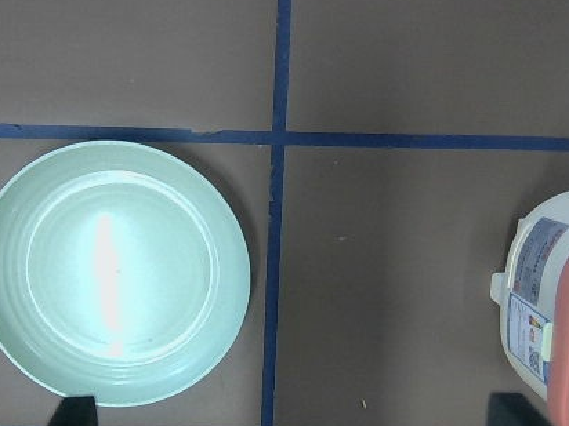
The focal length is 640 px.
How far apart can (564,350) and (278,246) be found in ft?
0.694

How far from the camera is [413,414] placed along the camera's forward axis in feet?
1.649

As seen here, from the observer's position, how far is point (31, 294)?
46.7 centimetres

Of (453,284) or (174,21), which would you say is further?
(453,284)

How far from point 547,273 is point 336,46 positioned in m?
0.214

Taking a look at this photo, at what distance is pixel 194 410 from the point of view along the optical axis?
1.604 ft

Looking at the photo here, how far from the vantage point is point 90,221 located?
1.533 ft

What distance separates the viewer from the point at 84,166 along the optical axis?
462 millimetres

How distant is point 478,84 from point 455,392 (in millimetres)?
236

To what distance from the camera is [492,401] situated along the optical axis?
148 mm

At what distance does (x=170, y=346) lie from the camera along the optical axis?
1.574 ft

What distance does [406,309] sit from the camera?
49.6 centimetres

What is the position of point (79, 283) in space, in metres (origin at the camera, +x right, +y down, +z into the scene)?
(-0.155, 0.053, 0.470)

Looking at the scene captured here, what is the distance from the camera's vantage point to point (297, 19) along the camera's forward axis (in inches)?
18.59

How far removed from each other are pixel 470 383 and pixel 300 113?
248 mm

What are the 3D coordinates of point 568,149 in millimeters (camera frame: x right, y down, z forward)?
(211, -47, 496)

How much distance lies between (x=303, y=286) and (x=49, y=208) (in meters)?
0.199

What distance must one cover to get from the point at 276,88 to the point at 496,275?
8.55 inches

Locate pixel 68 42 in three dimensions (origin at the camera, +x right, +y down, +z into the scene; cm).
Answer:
(-15.6, -12.4, 46.0)
